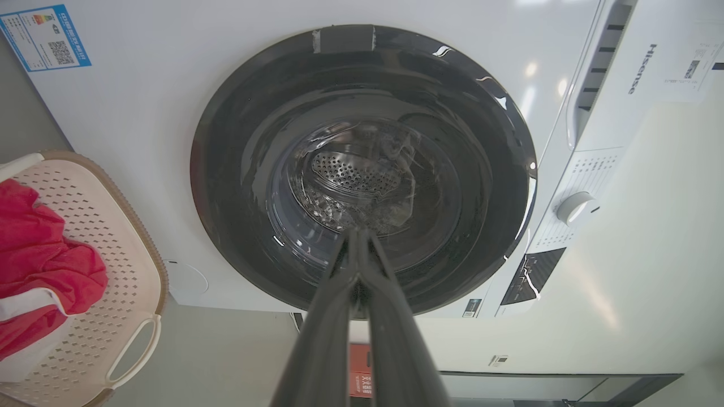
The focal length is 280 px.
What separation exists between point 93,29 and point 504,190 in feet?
1.847

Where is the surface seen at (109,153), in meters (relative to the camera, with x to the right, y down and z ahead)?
(-0.401, -0.069, 0.439)

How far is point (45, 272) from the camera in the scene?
0.340 metres

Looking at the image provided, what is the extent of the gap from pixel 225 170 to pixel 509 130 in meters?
0.376

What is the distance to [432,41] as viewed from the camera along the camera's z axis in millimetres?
275

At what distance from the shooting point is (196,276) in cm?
60.6

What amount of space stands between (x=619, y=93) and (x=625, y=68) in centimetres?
3.1

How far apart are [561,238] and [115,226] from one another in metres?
0.718

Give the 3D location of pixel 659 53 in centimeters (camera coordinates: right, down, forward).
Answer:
(34.0, -16.0, 28.9)

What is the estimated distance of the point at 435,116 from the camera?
0.334 metres

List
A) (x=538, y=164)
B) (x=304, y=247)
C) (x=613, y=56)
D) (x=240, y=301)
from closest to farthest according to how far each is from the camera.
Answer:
(x=613, y=56) < (x=538, y=164) < (x=304, y=247) < (x=240, y=301)

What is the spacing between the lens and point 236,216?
1.476ft

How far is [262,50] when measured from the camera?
29.8cm

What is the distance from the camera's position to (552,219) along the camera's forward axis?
43.7cm

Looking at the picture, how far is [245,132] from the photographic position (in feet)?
1.198

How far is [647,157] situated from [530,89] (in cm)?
26.9

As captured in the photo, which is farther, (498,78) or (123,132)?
(123,132)

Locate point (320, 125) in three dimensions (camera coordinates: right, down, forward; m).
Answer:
(-0.051, -0.095, 0.380)

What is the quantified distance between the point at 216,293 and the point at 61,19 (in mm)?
548

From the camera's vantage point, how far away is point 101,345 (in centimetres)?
39.2

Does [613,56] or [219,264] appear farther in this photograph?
[219,264]

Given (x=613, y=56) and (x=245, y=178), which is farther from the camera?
(x=245, y=178)

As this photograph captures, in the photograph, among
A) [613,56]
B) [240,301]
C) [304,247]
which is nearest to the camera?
[613,56]
